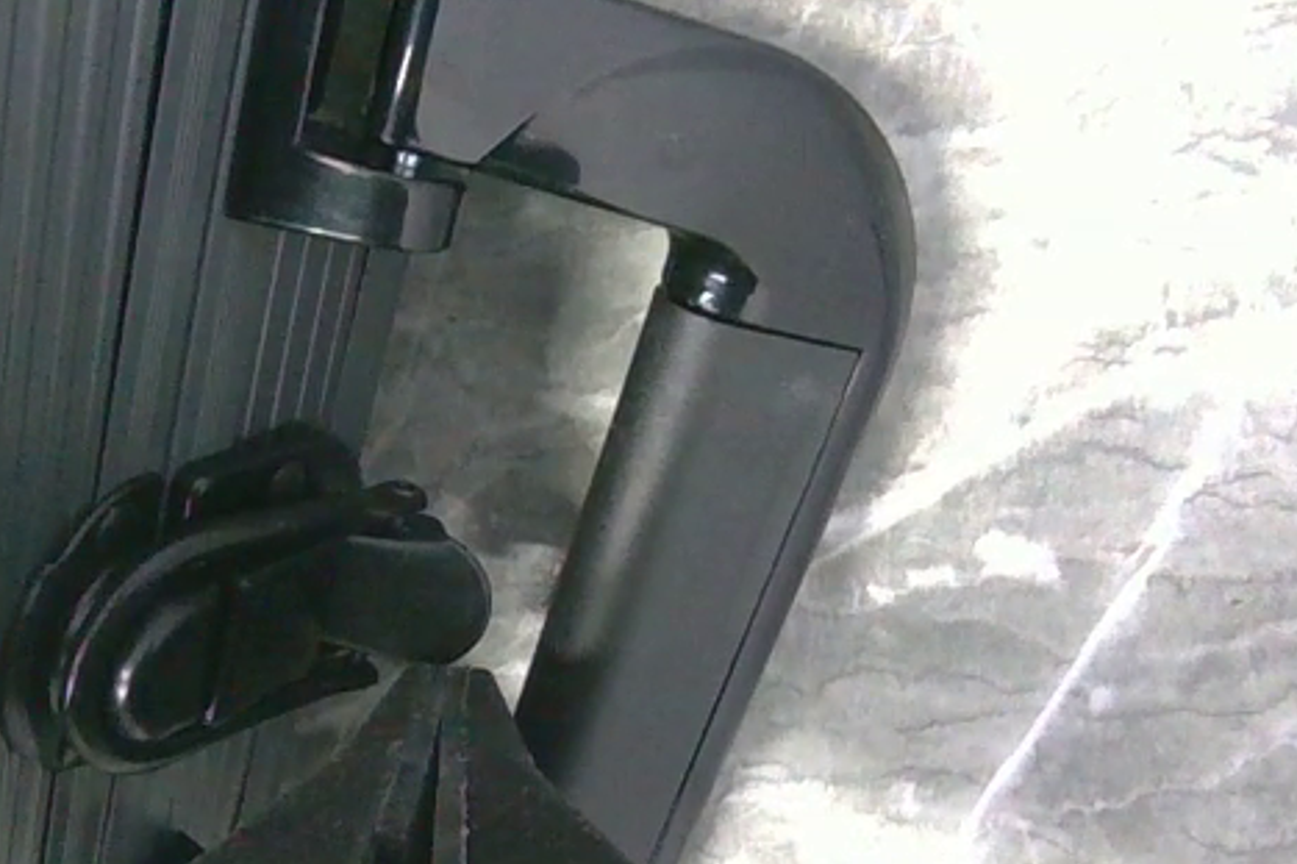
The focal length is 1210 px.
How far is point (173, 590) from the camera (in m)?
0.116
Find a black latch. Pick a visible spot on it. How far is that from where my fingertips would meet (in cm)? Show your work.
Where the fingertips would meet: at (444, 688), depth ≈ 14.9 cm
Black latch: at (223, 604), depth ≈ 12.1 cm
Ahead = object depth - fingertip depth = 12.1 - 14.9 = -2.8 cm
Right of the fingertips ≈ -2.1 cm
Down from the fingertips ≈ -1.2 cm
Total distance = sqrt(ahead^2 + right^2 + down^2) = sqrt((-2.8)^2 + (-2.1)^2 + (-1.2)^2) = 3.7 cm
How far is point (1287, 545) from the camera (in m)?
0.125
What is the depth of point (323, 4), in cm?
10.1
